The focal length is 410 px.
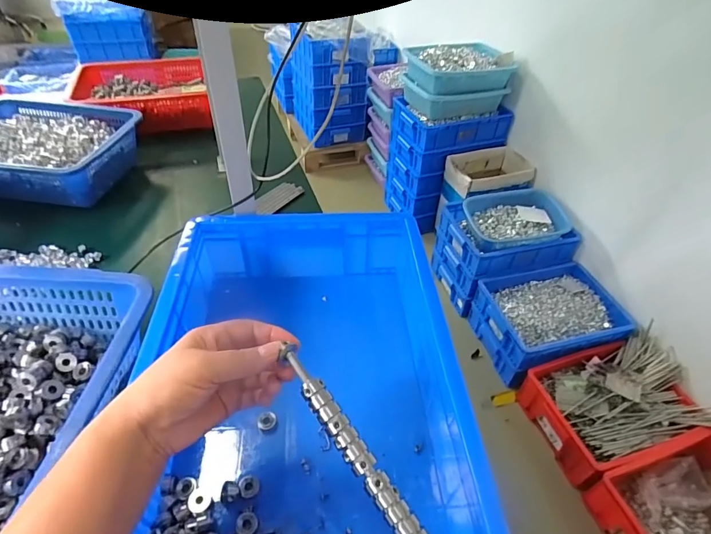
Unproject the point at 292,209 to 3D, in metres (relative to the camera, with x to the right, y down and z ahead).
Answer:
(-0.117, -0.106, 0.775)

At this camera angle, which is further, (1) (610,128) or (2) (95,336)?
(1) (610,128)

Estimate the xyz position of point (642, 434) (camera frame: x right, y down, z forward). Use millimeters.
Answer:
(788, 461, 1141)

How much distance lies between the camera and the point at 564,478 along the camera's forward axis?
116.6cm

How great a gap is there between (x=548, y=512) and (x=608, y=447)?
0.822 ft

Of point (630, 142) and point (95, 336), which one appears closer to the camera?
point (95, 336)

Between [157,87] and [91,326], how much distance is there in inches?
28.03

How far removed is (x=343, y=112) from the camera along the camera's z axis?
220.3cm

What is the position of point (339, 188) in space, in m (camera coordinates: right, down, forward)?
(-0.094, -0.472, 2.490)

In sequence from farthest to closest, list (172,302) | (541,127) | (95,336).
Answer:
(541,127), (95,336), (172,302)

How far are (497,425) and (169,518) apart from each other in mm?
1139

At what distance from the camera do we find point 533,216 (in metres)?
1.589

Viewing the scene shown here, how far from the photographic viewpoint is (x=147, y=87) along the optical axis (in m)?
0.980

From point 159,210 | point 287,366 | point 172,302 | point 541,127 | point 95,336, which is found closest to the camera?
point 287,366

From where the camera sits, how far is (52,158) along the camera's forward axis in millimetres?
699

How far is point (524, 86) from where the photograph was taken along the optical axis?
1.697 metres

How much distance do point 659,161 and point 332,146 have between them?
1.552 metres

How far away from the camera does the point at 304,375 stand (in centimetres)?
32.7

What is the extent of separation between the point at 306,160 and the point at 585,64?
1.427 m

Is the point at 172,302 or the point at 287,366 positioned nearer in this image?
the point at 287,366

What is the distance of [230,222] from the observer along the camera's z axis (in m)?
0.558

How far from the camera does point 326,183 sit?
2.474 metres

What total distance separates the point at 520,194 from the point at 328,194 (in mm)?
1213
